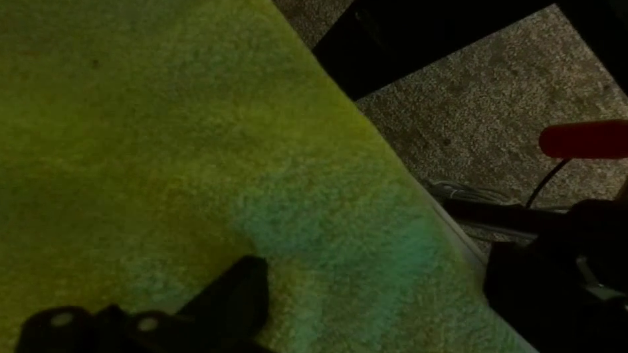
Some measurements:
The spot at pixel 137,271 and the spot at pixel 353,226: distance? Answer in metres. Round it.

0.06 metres

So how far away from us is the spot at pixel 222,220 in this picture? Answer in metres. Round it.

0.14 metres

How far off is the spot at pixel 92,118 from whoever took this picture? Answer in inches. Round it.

5 inches

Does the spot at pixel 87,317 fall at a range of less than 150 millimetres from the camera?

Yes

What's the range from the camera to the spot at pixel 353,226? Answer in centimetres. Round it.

15 centimetres

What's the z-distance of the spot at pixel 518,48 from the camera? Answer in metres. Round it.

0.90 metres

